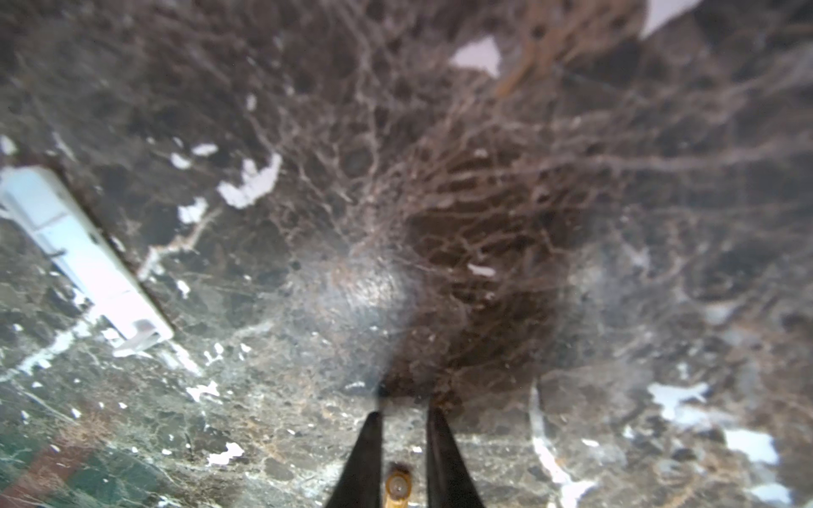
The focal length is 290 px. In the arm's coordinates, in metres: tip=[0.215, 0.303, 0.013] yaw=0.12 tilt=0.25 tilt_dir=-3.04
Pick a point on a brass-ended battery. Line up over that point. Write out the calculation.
Brass-ended battery: pixel (398, 486)
Where the gripper would land: (403, 415)
Gap right in the picture ≈ -0.001 m
Gap up in the picture ≈ -0.036 m
Picture right, in the arm's axes = (cos(yaw), sin(yaw)) = (cos(0.12), sin(0.12)) = (0.993, 0.120)
Picture up, in the arm's axes = (-sin(yaw), cos(yaw)) = (-0.120, 0.993)
Move = gap right × picture right + gap up × picture up = -0.001 × (0.993, 0.120) + (-0.036) × (-0.120, 0.993) = (0.003, -0.036) m
New position = tip + move = (0.215, 0.303) + (0.003, -0.036) = (0.218, 0.267) m
Distance to move = √(0.003² + (-0.036)²) = 0.036 m
Lined up to begin with (within 0.02 m)? 0.036 ≥ 0.02, so no
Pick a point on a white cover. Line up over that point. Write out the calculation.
White cover: pixel (84, 255)
Where the gripper would land: (403, 415)
Gap right in the picture ≈ -0.107 m
Gap up in the picture ≈ 0.048 m
Picture right, in the arm's axes = (cos(yaw), sin(yaw)) = (cos(0.12), sin(0.12)) = (0.993, 0.120)
Picture up, in the arm's axes = (-sin(yaw), cos(yaw)) = (-0.120, 0.993)
Move = gap right × picture right + gap up × picture up = -0.107 × (0.993, 0.120) + 0.048 × (-0.120, 0.993) = (-0.112, 0.035) m
New position = tip + move = (0.215, 0.303) + (-0.112, 0.035) = (0.103, 0.338) m
Distance to move = √((-0.112)² + 0.035²) = 0.117 m
Lined up to begin with (within 0.02 m)? 0.117 ≥ 0.02, so no
